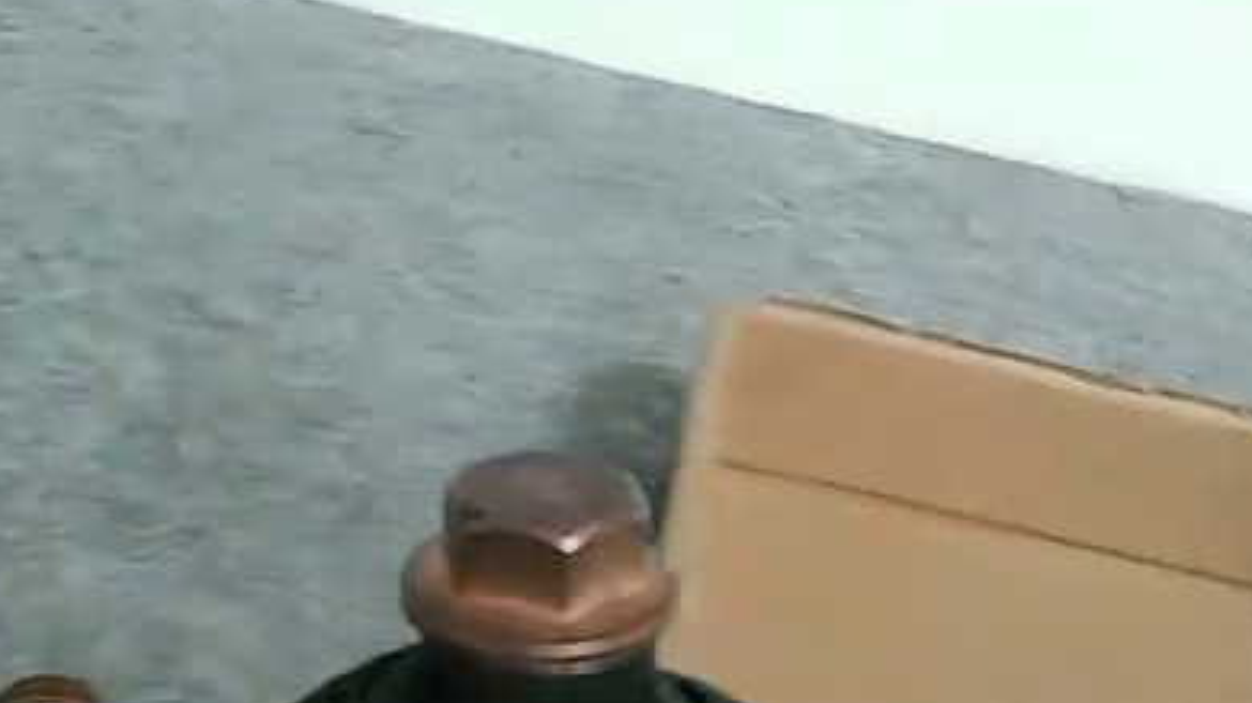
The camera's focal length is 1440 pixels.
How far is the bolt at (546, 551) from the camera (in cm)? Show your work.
Actual span ≈ 1.7 cm
Edges: (523, 667), (565, 456)
Apparent span = √((565 - 523)² + (667 - 456)²) = 215 px
Distance = focal length × actual span / apparent span = 1440 × 1.7 / 215 = 11.4 cm
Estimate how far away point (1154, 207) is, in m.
0.440
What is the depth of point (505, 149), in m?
0.395
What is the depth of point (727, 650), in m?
0.266
